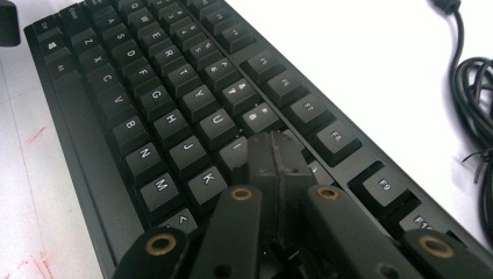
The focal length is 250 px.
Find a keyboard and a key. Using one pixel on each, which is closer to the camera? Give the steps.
Keyboard: at (169, 81), depth ≈ 13.8 cm
Key: at (188, 157), depth ≈ 11.5 cm
Compare the depths: 11.5 < 13.8
Closer to the camera: key
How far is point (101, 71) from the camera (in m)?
0.146
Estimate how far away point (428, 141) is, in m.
0.135
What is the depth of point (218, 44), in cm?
15.3
